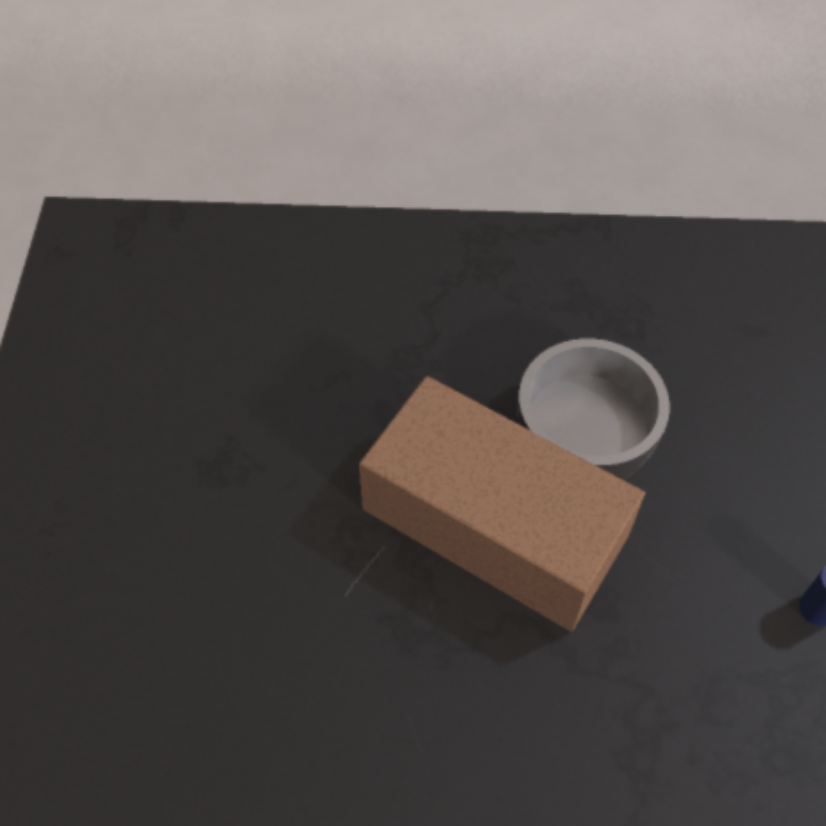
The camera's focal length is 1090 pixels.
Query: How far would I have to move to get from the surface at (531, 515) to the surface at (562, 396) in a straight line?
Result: 3 inches
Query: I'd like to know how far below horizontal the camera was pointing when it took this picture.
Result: 58°
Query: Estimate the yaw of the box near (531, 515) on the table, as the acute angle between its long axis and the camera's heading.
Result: 57°
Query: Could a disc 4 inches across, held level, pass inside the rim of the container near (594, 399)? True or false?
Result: false
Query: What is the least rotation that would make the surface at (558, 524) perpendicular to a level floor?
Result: 90°
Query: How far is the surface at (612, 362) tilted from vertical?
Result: 3°
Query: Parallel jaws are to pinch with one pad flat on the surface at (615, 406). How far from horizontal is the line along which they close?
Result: 90°
